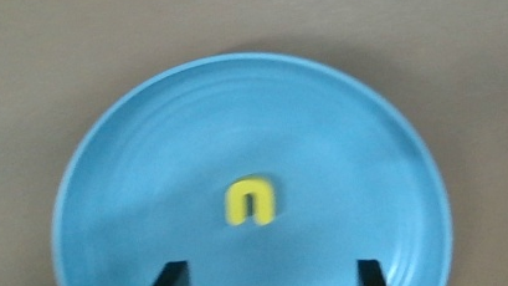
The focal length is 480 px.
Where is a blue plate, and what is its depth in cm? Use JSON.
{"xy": [347, 174], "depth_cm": 25.5}
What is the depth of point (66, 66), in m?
0.249
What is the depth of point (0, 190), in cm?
25.7
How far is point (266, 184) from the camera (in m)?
0.251
